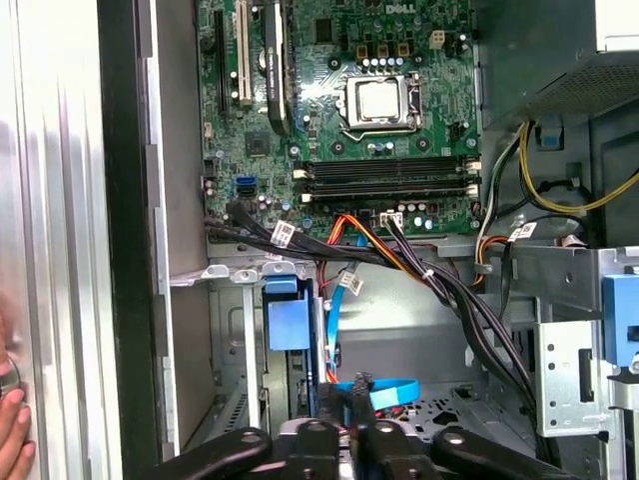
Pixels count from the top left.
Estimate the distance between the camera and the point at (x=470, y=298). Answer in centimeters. Roughly 28.5 cm.
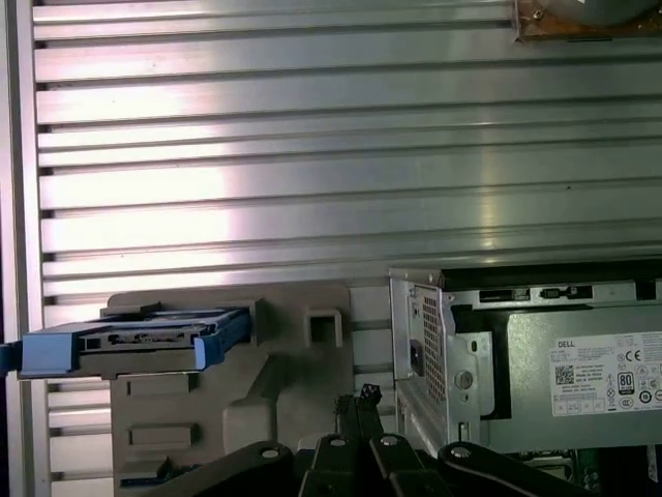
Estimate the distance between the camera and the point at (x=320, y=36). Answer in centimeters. Roughly 37.9 cm.
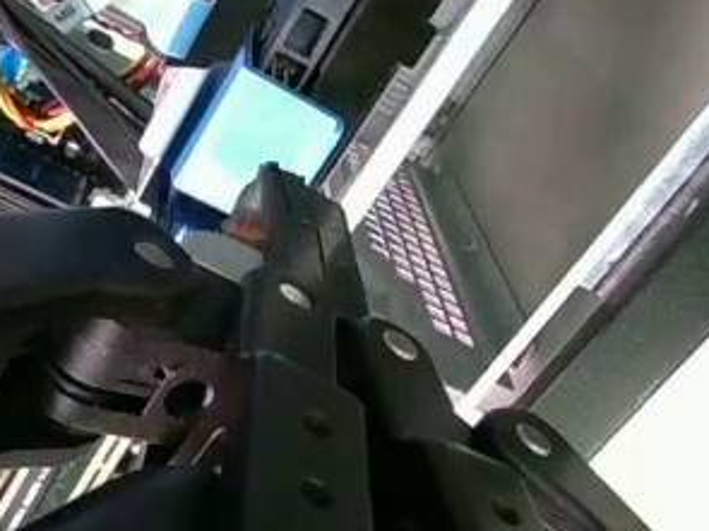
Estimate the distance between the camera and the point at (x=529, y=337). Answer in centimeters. Roughly 18.6 cm.
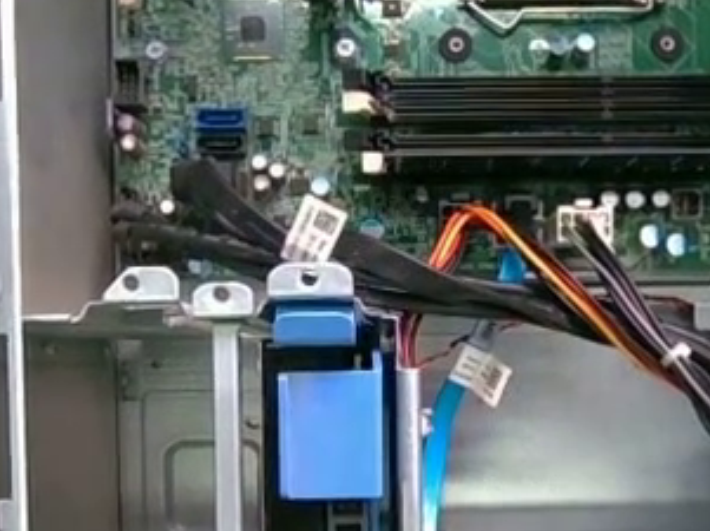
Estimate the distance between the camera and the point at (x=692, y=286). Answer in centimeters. Roughly 34.1 cm.
